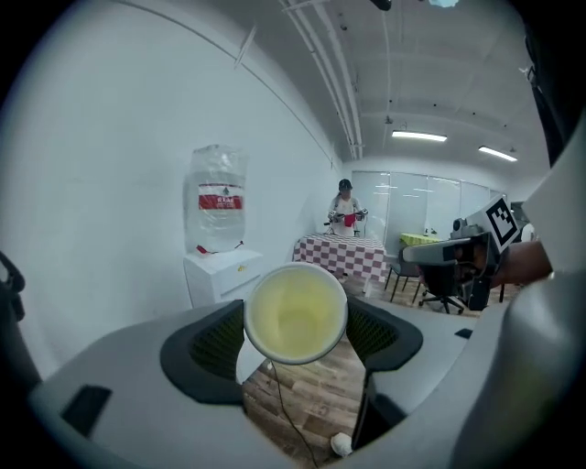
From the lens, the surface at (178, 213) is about 51.3 cm away.
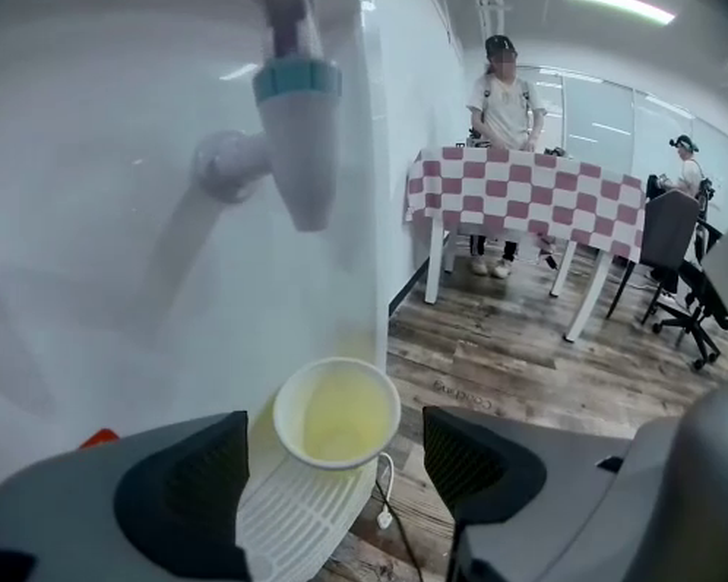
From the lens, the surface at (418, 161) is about 83.9 cm away.
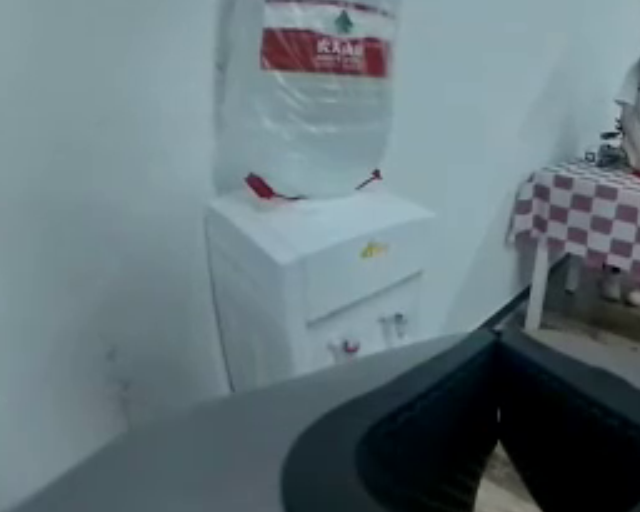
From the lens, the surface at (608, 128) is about 174.2 cm away.
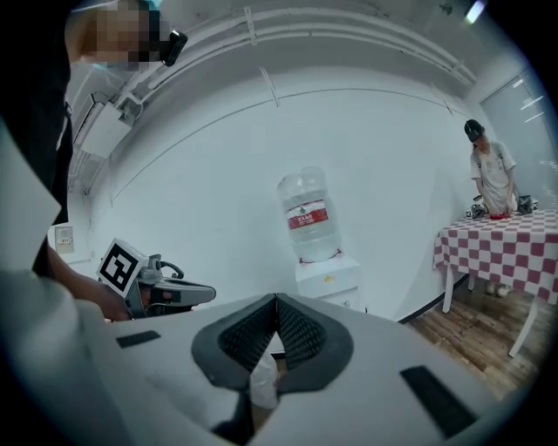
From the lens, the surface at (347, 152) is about 76.8 cm away.
